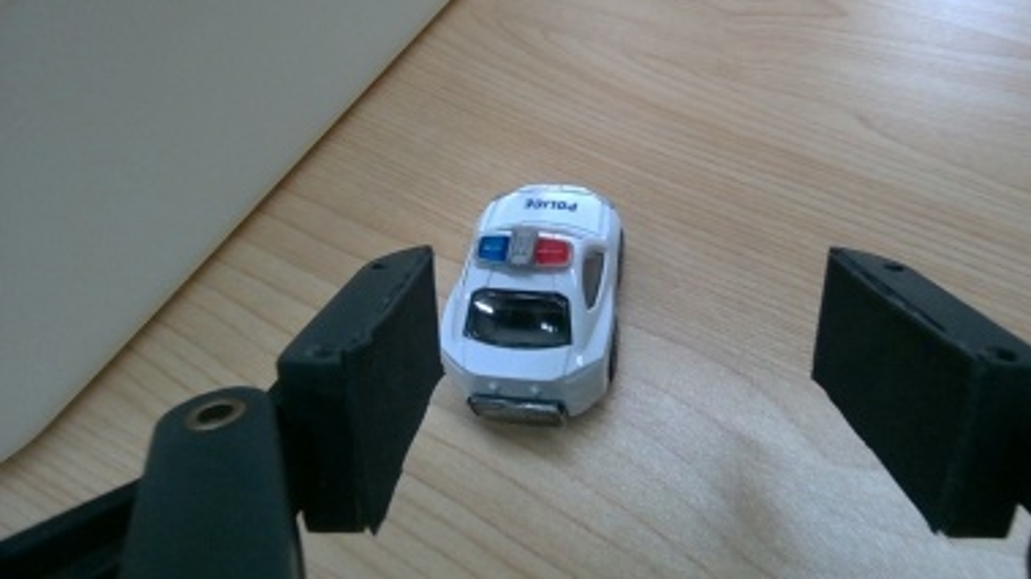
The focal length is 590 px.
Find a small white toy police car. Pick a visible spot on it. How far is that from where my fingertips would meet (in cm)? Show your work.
Where the fingertips would meet: pixel (622, 286), depth ≈ 11.2 cm
Small white toy police car: pixel (531, 308), depth ≈ 13.2 cm
Forward = object depth - fingertip depth = 13.2 - 11.2 = 2.0 cm
Right of the fingertips ≈ -1.9 cm
Down from the fingertips ≈ 0.6 cm
Distance = √(forward² + right² + down²) = √(2.0² + (-1.9)² + 0.6²) = 2.8 cm
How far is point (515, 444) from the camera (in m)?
0.145
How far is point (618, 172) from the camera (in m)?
0.187
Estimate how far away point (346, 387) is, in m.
0.066
